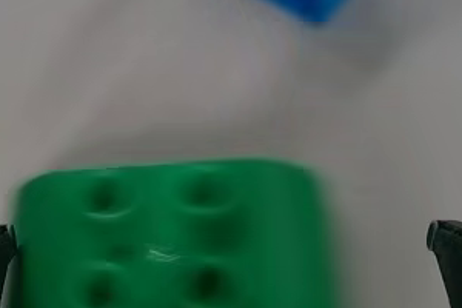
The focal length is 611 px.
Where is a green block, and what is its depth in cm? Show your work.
Position in the image: (176, 259)
Opposite edges: (16, 264), (333, 254)
Size in pixels = √((333 - 16)² + (264 - 254)²) = 317 px
Physical size ≈ 5.4 cm
Distance = focal length × physical size / size in pixels = 611 × 5.4 / 317 = 10.4 cm
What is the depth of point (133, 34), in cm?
14.2
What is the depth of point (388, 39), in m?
0.13
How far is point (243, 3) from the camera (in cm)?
14.3
